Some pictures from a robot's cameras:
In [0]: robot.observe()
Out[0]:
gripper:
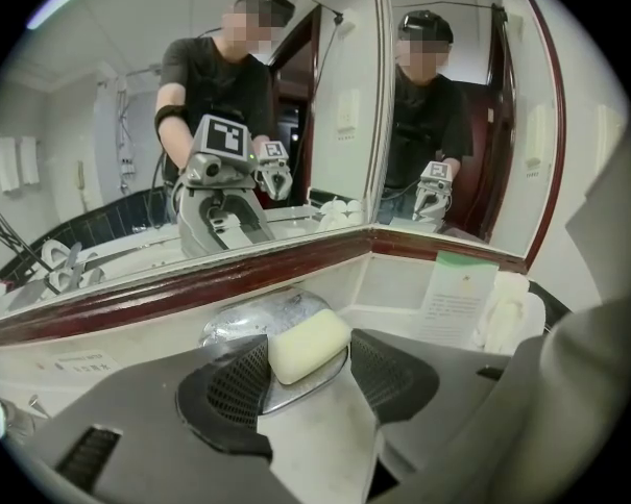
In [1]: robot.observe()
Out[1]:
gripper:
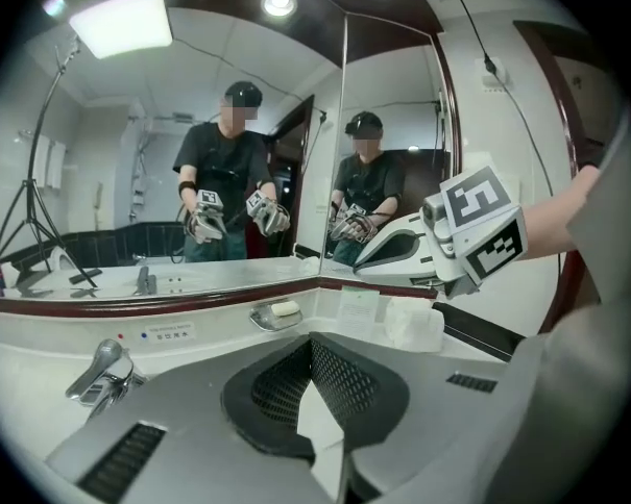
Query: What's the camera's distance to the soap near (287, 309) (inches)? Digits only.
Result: 13
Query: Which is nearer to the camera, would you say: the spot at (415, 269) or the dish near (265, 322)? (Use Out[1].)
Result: spot at (415, 269)
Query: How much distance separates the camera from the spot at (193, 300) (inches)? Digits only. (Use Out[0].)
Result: 4
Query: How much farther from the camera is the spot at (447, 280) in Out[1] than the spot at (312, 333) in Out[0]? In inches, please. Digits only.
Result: 1
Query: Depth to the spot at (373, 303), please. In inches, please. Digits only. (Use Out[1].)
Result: 14
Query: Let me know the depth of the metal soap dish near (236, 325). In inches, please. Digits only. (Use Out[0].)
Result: 4
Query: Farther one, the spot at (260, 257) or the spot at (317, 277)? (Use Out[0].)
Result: spot at (317, 277)
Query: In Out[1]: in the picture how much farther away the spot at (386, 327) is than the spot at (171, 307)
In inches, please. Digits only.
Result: 8
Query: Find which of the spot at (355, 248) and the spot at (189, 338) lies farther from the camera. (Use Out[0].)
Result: spot at (355, 248)
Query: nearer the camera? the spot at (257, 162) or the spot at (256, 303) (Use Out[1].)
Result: spot at (256, 303)
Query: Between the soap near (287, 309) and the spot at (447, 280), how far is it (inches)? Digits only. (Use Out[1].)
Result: 12
